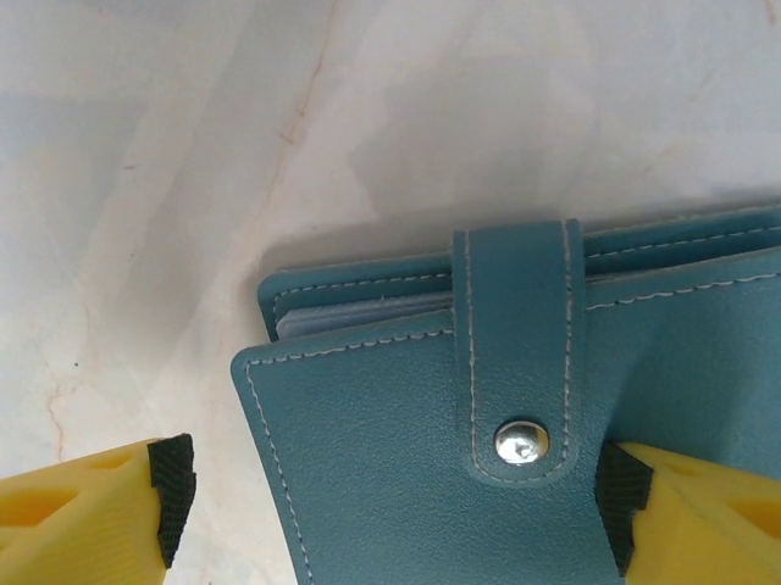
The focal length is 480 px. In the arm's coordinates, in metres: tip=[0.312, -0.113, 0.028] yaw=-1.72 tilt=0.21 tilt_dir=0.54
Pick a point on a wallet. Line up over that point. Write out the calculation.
Wallet: at (403, 402)
Spot straight below the gripper: (395, 463)
Gap right in the image ≈ 0.001 m
Gap up in the image ≈ 0.013 m
Image right, in the arm's axes = (cos(yaw), sin(yaw)) = (cos(-1.72), sin(-1.72)) = (-0.149, -0.989)
Image up, in the arm's axes = (-sin(yaw), cos(yaw)) = (0.989, -0.149)
Move = gap right × image right + gap up × image up = 0.001 × (-0.149, -0.989) + 0.013 × (0.989, -0.149) = (0.013, -0.003) m
Target = tip + move = (0.312, -0.113) + (0.013, -0.003) = (0.325, -0.116) m
Length of the move = √(0.013² + (-0.003)²) = 0.013 m
Lined up to begin with (within 0.02 m)? 0.013 < 0.02, so yes
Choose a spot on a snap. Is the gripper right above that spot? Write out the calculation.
Snap: at (520, 443)
Spot straight below the gripper: (395, 463)
Gap right in the image ≈ 0.023 m
Gap up in the image ≈ 0.008 m
Image right, in the arm's axes = (cos(yaw), sin(yaw)) = (cos(-1.72), sin(-1.72)) = (-0.149, -0.989)
Image up, in the arm's axes = (-sin(yaw), cos(yaw)) = (0.989, -0.149)
Move = gap right × image right + gap up × image up = 0.023 × (-0.149, -0.989) + 0.008 × (0.989, -0.149) = (0.004, -0.024) m
Target = tip + move = (0.312, -0.113) + (0.004, -0.024) = (0.316, -0.137) m
Length of the move = √(0.004² + (-0.024)²) = 0.024 m
Lined up (within 0.02 m)? 0.024 ≥ 0.02, so no
